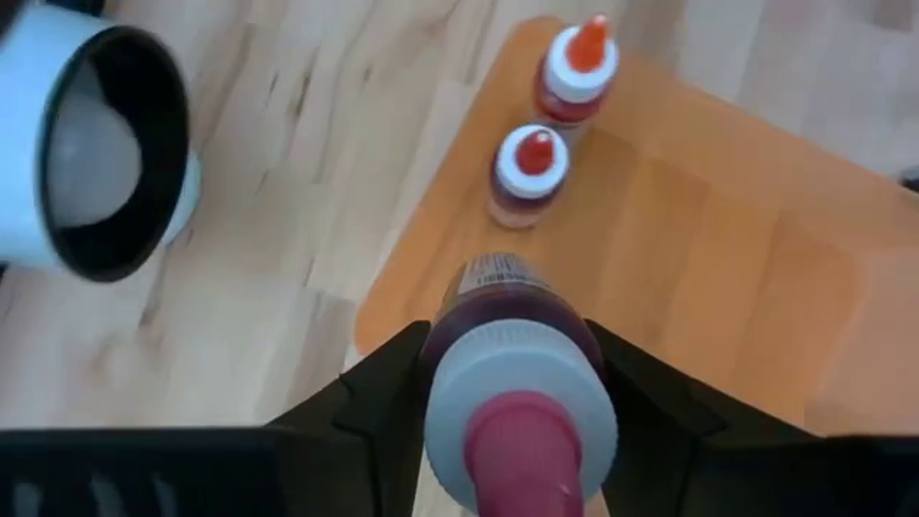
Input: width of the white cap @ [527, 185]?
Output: Looks like 2.9 cm.
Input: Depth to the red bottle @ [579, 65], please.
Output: 18.2 cm, roughly.
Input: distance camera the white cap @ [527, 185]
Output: Close to 18.5 cm.
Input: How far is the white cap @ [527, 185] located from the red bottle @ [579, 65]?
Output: That's roughly 5.1 cm.
